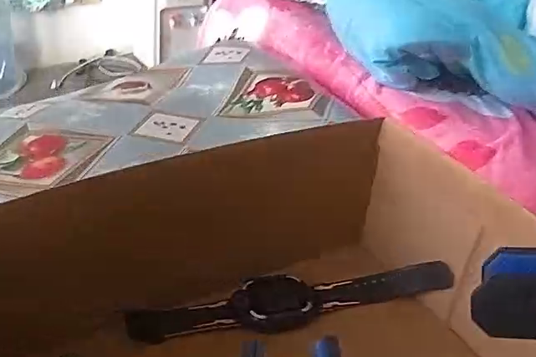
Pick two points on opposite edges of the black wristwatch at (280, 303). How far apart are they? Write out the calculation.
True size ≈ 21.5 cm
Edge pixels: (124, 321), (450, 284)
Size in the image = √((450 - 124)² + (321 - 284)²) = 328 px
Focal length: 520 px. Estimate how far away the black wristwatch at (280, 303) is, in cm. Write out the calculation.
Distance = focal length · true size / size in the image = 520 · 21.5 / 328 = 34.1 cm
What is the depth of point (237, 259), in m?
0.343
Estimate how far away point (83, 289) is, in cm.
28.5
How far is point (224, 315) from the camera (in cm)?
32.5
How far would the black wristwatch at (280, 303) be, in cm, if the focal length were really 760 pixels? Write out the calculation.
Distance = focal length · true size / size in the image = 760 · 21.5 / 328 = 49.8 cm
